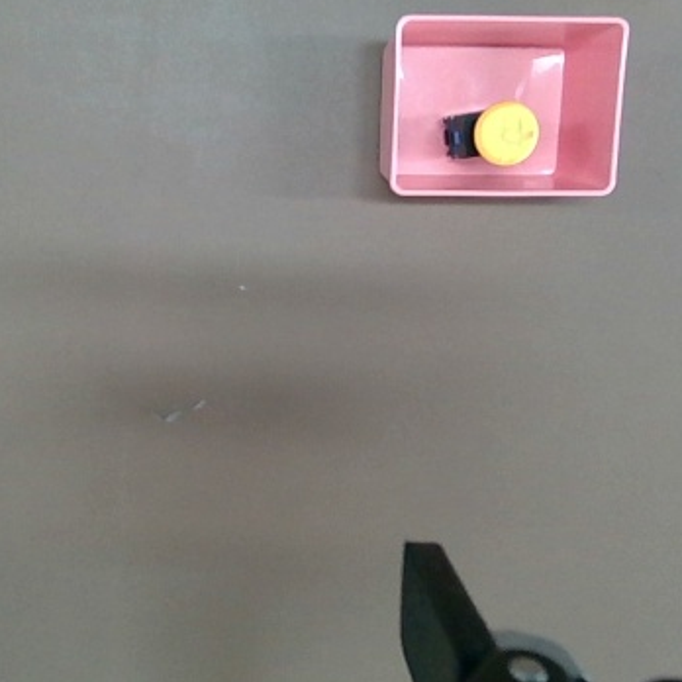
How much left-right adjustment before the fingers are lined up with the yellow button at pixel (508,134) in cm?
=> Right: 17.9 centimetres
Should the arm shift up or down, in the image from its camera, to be aimed at the yellow button at pixel (508,134)?
=> Up
How far must the end effector move forward until its tips are level with the yellow button at pixel (508,134) in cm?
=> 31.0 centimetres
